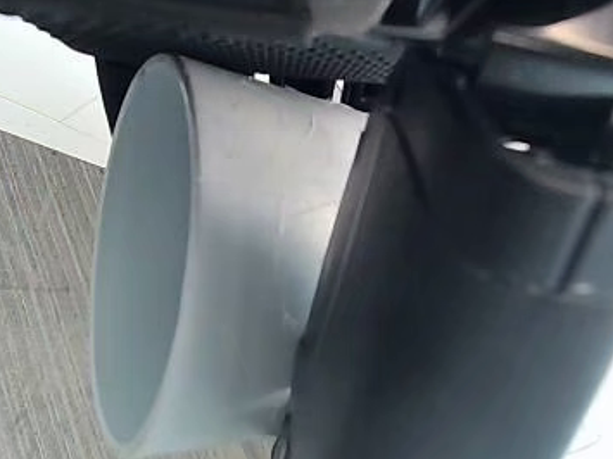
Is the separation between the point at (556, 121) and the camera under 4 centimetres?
no
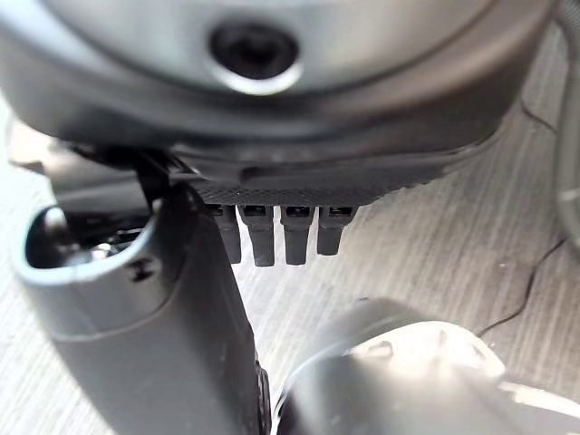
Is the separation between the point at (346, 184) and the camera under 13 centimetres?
yes
